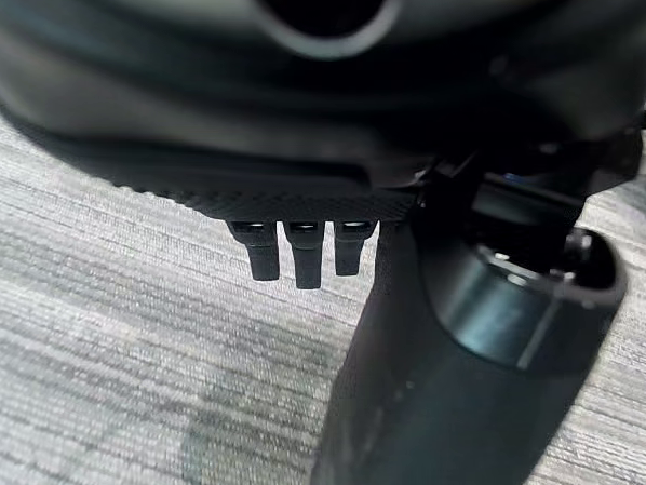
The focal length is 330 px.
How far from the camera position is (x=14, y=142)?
9.71 inches

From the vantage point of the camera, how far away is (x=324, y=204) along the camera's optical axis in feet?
0.261

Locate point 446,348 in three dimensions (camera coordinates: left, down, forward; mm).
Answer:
(-20, 17, 51)

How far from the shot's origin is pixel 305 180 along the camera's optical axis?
66 mm

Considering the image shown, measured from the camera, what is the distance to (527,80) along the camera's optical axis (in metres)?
0.045

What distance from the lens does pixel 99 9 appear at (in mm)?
39

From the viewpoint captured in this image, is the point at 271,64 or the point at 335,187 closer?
the point at 271,64

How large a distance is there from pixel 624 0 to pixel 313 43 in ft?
0.127

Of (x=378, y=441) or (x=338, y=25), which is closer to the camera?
(x=338, y=25)

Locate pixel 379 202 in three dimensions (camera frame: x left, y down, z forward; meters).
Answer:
(-0.013, -0.009, 0.077)

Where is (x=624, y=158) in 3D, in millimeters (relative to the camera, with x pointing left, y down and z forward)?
(-59, -16, 63)

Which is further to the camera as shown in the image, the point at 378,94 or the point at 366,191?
the point at 366,191

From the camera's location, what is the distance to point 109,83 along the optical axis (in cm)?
4.7

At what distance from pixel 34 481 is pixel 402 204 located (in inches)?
6.95

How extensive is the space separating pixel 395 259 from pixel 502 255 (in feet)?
0.069

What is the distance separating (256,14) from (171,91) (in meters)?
0.017

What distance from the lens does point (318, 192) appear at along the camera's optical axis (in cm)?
7.2

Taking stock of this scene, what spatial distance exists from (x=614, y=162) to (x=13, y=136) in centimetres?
34.2

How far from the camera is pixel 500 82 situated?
4.6cm

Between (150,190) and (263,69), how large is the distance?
0.132ft

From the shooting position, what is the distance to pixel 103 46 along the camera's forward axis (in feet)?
0.142
